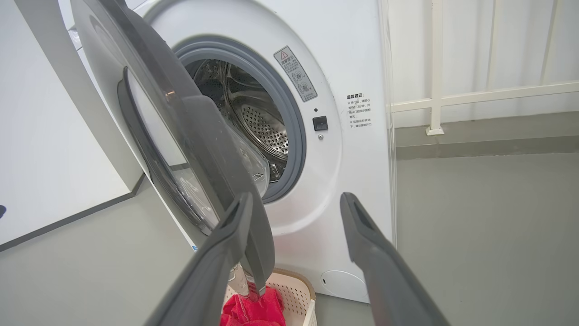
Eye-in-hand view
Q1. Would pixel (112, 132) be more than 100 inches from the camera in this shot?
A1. no

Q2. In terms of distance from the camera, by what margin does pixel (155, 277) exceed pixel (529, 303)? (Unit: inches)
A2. Roughly 13.3 inches.

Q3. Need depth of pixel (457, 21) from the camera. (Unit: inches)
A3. Roughly 29.6 inches.

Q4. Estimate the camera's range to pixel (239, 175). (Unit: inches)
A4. Approximately 6.7 inches.

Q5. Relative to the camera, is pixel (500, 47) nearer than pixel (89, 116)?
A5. yes

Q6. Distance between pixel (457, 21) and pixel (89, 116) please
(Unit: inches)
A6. 74.5 inches

